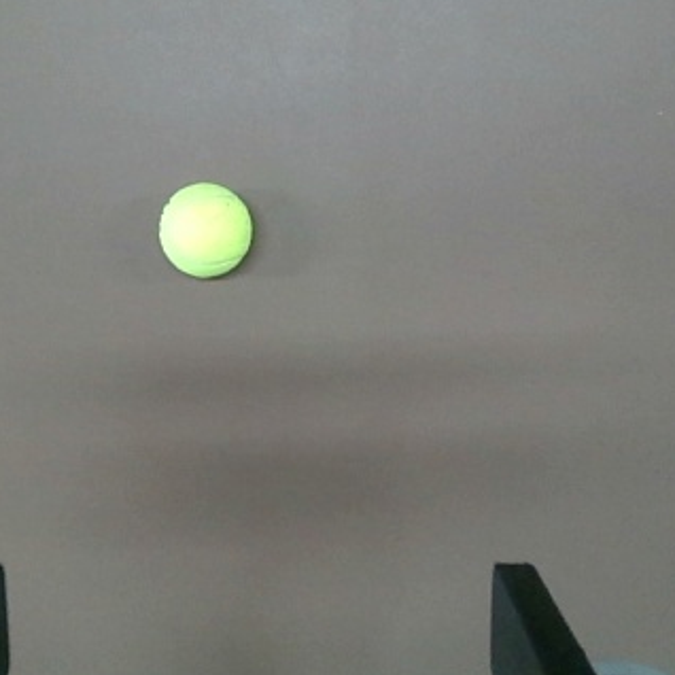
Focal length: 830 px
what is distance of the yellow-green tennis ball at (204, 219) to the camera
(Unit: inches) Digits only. 22.5
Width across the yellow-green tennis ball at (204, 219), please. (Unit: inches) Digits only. 2.5
